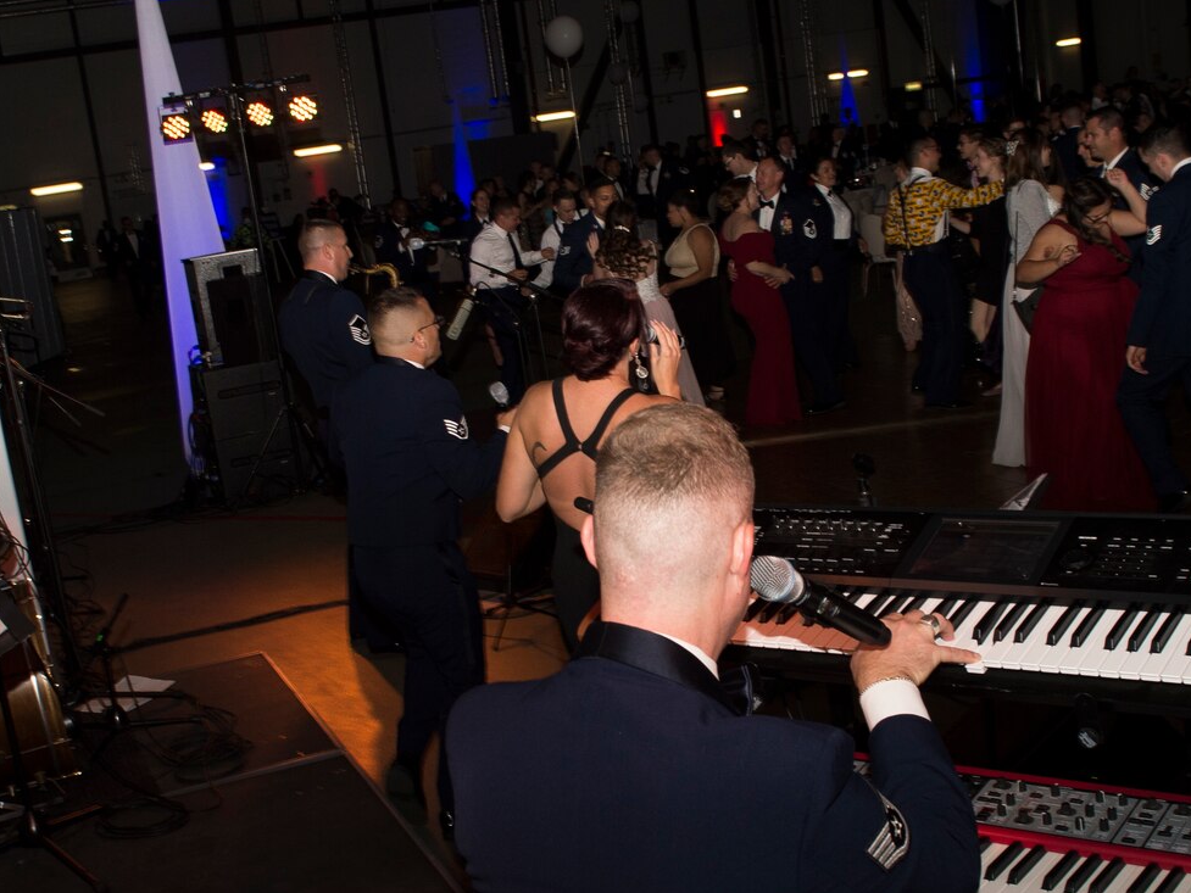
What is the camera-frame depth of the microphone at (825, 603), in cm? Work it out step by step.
Opposite edges: (750, 569), (891, 633)
Physical span parallel to the image plane ≈ 23.5 cm
Apparent span = √((891 − 750)² + (633 − 569)²) = 155 px
Focal length ≈ 1400 px
Depth = focal length × physical span / apparent span = 1400 × 23.5 / 155 = 212.3 cm
